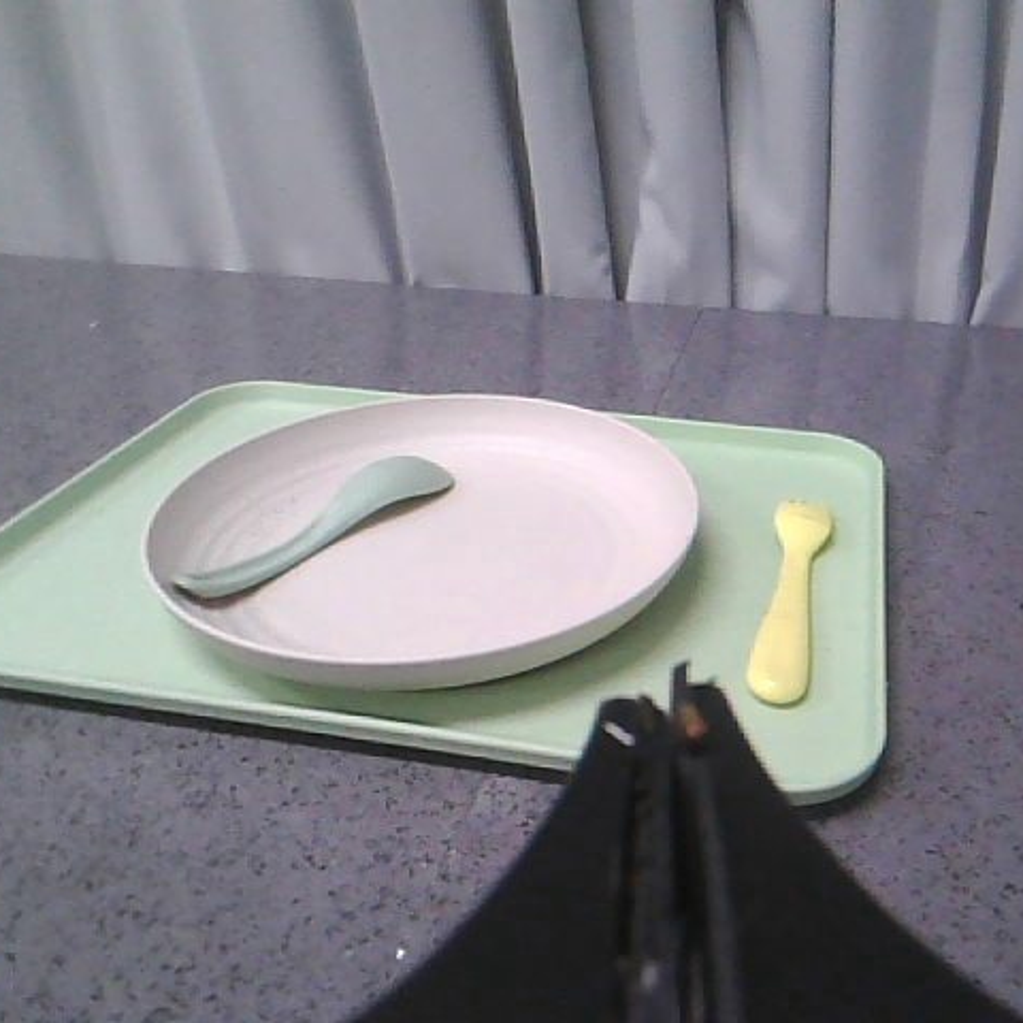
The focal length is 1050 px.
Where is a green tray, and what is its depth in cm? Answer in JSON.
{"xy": [67, 619], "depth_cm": 42.0}
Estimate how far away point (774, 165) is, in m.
0.74
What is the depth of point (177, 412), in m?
0.57
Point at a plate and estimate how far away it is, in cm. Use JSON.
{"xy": [559, 531], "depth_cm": 47.8}
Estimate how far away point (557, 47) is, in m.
0.72
